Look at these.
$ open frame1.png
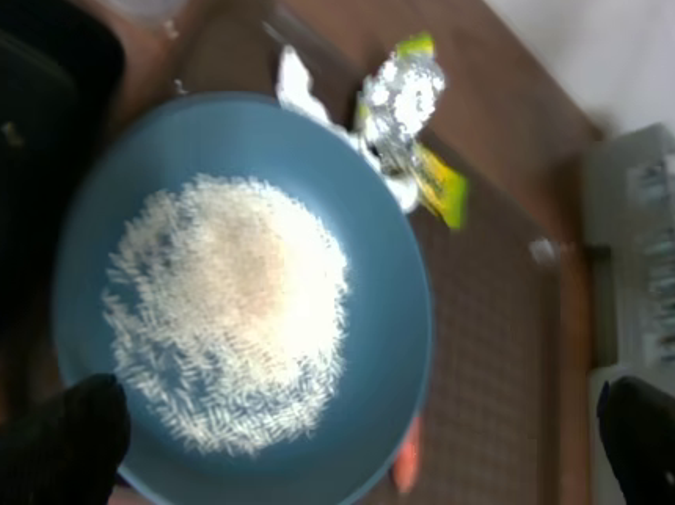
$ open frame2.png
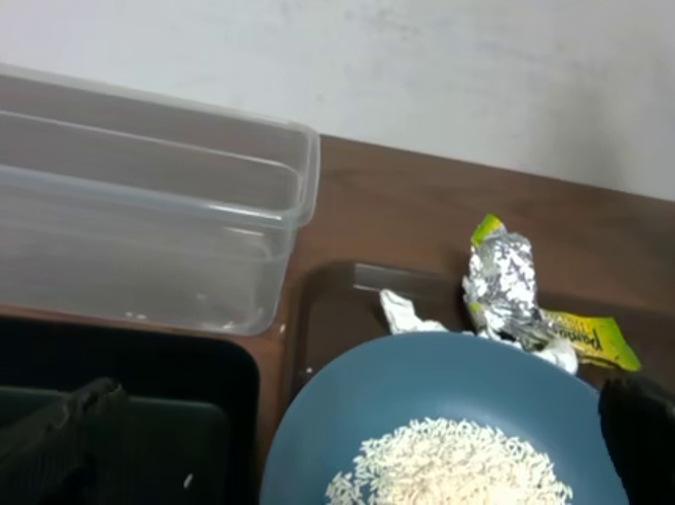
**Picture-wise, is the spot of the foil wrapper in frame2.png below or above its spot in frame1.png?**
below

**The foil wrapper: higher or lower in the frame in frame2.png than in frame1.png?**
lower

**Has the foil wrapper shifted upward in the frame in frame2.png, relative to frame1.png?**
no

